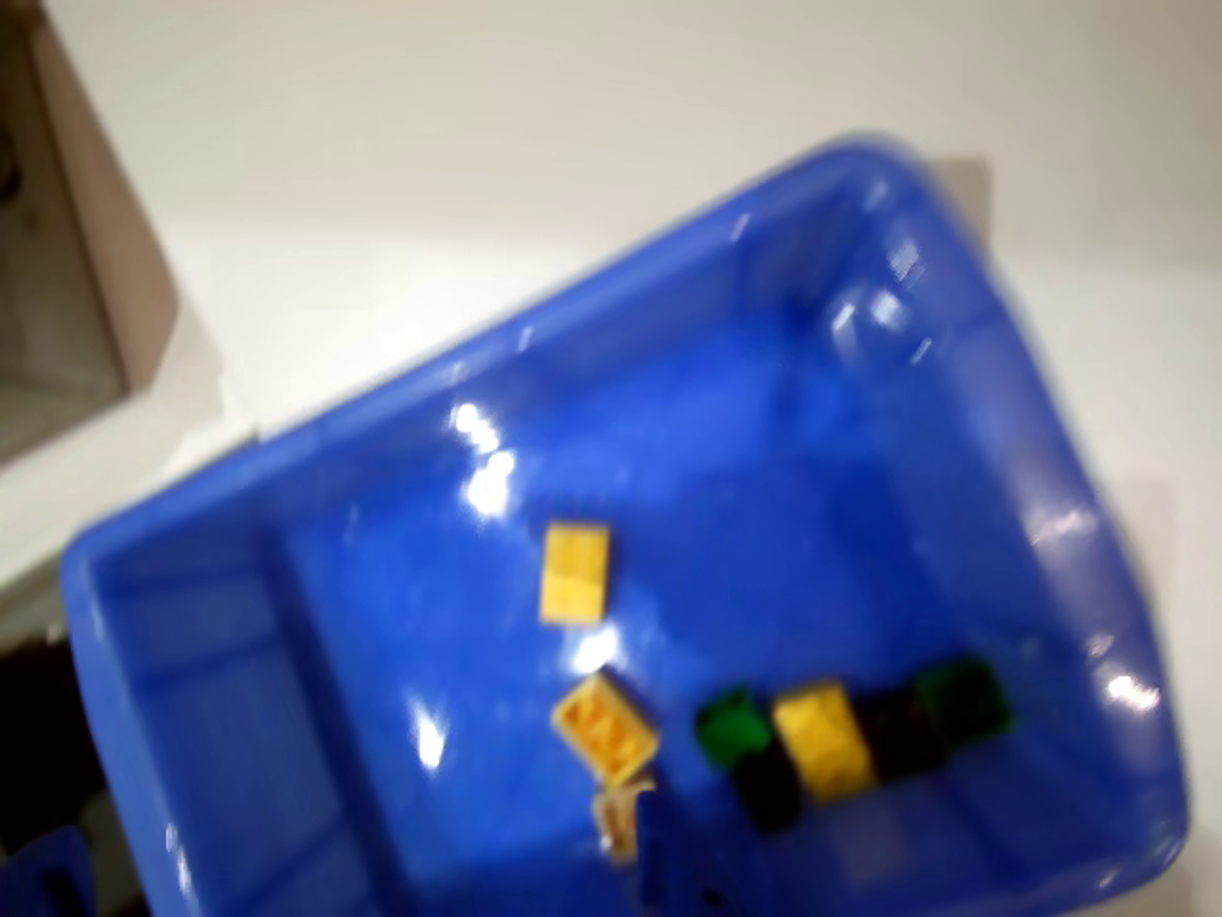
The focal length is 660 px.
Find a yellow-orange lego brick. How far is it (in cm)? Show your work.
Position in the image: (575, 553)
Edges: (542, 571), (605, 576)
Span in pixels = √((605 - 542)² + (576 - 571)²) = 63 px
Real span ≈ 2.1 cm
Distance = focal length × real span / span in pixels = 660 × 2.1 / 63 = 22.0 cm
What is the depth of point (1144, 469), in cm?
18.3
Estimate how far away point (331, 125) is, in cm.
23.1
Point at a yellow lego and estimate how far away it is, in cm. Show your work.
Position in the image: (816, 725)
Edges: (790, 757), (858, 730)
Span in pixels = √((858 - 790)² + (757 - 730)²) = 73 px
Real span ≈ 2.1 cm
Distance = focal length × real span / span in pixels = 660 × 2.1 / 73 = 19.0 cm
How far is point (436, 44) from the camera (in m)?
0.220
